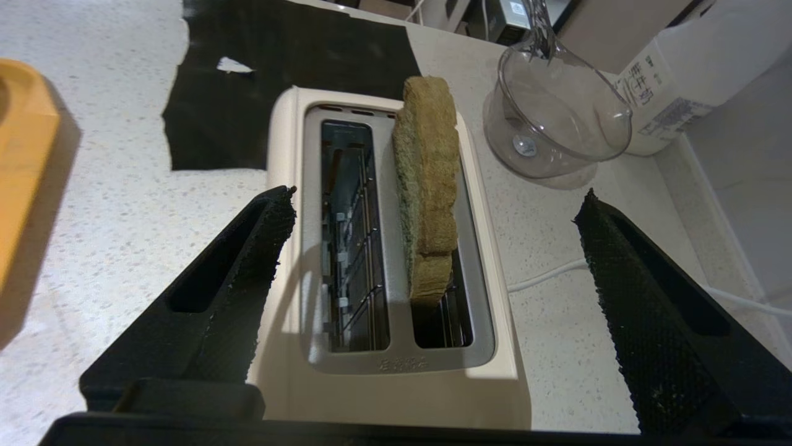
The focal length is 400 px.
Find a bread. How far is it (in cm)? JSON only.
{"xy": [424, 129], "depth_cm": 16.0}
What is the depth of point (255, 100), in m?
0.420
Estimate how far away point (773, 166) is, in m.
0.462
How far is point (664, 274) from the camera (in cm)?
9.4
